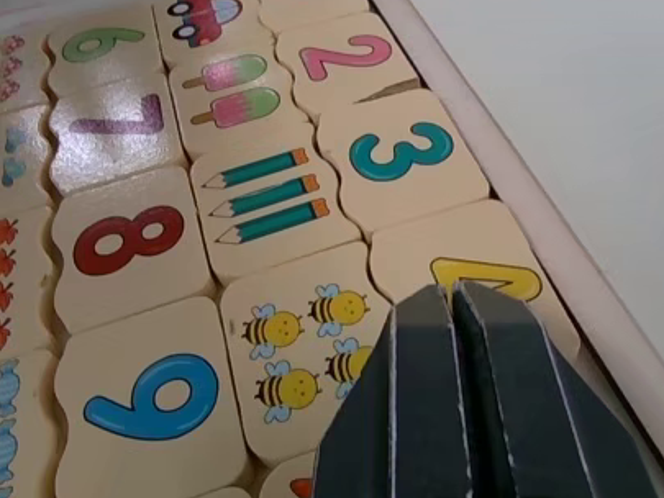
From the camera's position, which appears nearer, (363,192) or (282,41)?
(363,192)

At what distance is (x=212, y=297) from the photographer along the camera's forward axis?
0.378ft

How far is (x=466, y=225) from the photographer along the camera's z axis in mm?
118

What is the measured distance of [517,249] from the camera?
0.371 feet

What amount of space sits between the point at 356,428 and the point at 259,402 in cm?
3.2

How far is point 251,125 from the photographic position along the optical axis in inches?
5.72

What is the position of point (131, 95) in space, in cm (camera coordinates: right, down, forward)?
(-4.8, -3.6, 15.9)

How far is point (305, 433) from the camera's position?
96 mm

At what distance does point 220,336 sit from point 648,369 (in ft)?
0.23

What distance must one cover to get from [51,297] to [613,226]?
0.343ft

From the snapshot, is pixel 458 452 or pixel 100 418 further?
pixel 100 418

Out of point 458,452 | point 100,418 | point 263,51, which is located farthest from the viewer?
point 263,51

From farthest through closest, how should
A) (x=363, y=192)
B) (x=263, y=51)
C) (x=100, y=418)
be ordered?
(x=263, y=51) > (x=363, y=192) > (x=100, y=418)

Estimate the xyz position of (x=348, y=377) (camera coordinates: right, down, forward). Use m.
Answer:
(0.003, 0.020, 0.101)

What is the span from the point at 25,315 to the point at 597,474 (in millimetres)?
101

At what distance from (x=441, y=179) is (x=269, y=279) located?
0.128ft

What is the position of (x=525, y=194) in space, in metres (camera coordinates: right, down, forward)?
(0.038, -0.011, 0.123)

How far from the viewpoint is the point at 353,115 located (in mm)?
142

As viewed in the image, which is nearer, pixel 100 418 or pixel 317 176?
pixel 100 418

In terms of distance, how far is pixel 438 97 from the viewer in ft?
0.47

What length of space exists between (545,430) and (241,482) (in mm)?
47

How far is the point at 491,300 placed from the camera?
3.65 inches

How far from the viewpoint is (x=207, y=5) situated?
18.3 cm
